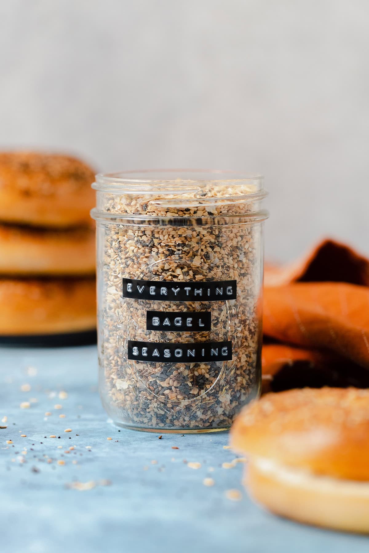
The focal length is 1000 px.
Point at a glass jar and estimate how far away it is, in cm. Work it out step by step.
Pixel: (178, 298)
Opposite edges: (176, 431), (180, 170)
Size in the image = √((180 − 176)² + (431 − 170)²) = 261 px
Real size ≈ 12.2 cm
Depth = focal length × real size ÷ size in the image = 1000 × 12.2 ÷ 261 = 46.7 cm
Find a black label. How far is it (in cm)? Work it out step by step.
Pixel: (179, 290)
Opposite edges: (123, 289), (236, 291)
Size in the image = √((236 − 123)² + (291 − 289)²) = 113 px
Real size ≈ 5.2 cm
Depth = focal length × real size ÷ size in the image = 1000 × 5.2 ÷ 113 = 46.0 cm
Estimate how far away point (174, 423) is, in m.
0.469
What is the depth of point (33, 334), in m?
0.651
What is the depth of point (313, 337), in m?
0.529
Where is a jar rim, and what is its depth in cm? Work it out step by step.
Pixel: (175, 178)
Opposite edges: (96, 180), (261, 177)
Size in the image = √((261 − 96)² + (180 − 177)²) = 165 px
Real size ≈ 8.4 cm
Depth = focal length × real size ÷ size in the image = 1000 × 8.4 ÷ 165 = 50.9 cm
